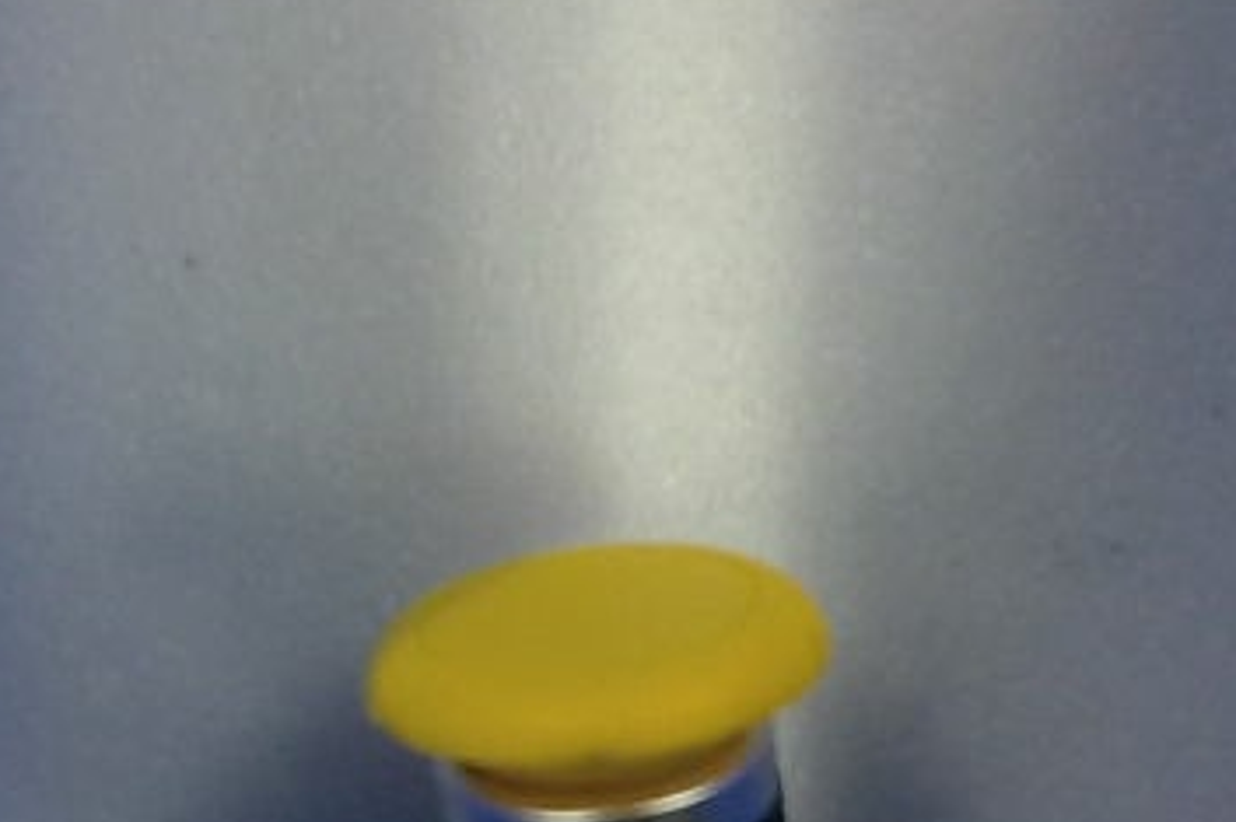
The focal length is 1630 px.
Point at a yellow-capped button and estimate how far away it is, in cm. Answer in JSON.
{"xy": [579, 666], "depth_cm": 14.2}
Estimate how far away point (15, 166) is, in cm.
16.3
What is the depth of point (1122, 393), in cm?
16.9
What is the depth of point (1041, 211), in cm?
16.7
